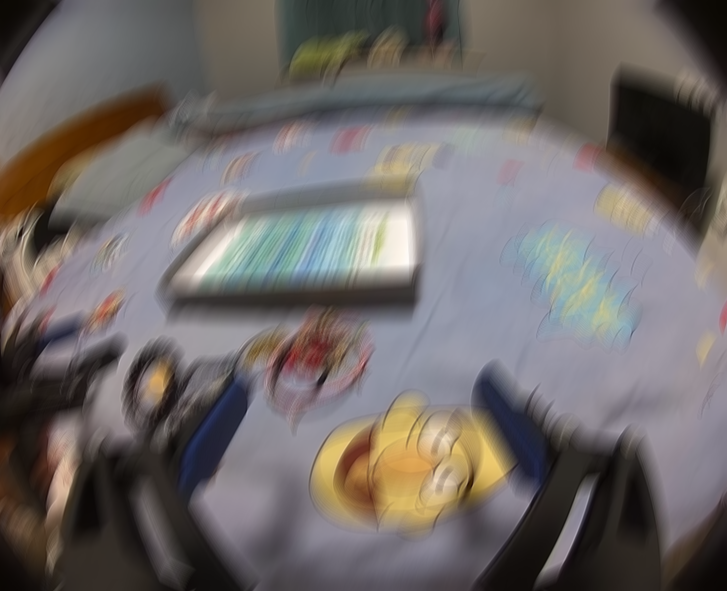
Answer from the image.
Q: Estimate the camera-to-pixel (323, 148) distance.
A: about 691mm
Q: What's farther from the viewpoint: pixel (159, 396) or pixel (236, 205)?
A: pixel (236, 205)
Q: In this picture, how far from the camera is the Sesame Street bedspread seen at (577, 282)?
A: about 225mm
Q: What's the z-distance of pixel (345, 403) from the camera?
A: about 180mm
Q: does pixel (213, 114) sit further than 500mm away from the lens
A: yep
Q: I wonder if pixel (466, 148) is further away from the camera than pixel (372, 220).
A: yep
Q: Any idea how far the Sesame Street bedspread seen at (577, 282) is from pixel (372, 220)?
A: about 260mm
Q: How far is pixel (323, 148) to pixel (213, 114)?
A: about 874mm
